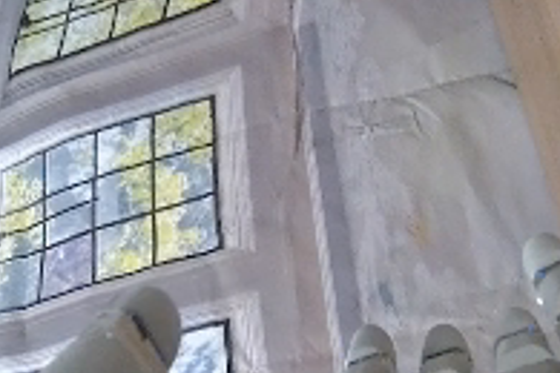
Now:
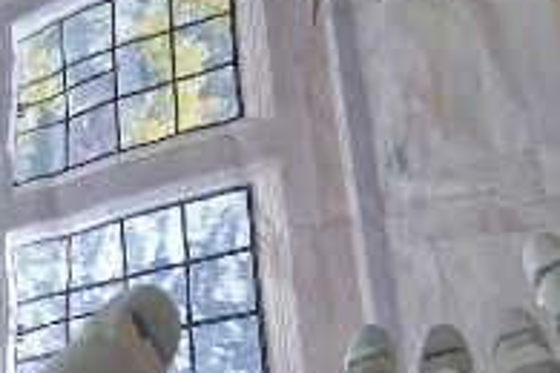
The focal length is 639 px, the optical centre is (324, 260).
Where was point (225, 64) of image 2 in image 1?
[205, 195]
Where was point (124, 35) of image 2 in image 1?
[106, 165]
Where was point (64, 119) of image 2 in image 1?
[41, 248]
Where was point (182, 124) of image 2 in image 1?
[159, 256]
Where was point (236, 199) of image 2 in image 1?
[214, 335]
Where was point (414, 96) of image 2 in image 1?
[398, 229]
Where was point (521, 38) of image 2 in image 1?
[503, 174]
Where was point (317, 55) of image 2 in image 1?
[299, 188]
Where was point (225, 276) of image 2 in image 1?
out of view
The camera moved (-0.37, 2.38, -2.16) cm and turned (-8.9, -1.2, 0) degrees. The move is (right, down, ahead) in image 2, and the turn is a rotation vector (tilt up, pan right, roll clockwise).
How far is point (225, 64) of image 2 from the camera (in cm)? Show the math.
Match in image 1: (205, 195)
Lens distortion: small, but non-square pixels can throw off triangulation
Depth ≈ 62.9 cm
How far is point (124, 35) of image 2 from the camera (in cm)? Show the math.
Match in image 1: (106, 165)
Lens distortion: small, but non-square pixels can throw off triangulation
Depth ≈ 67.4 cm
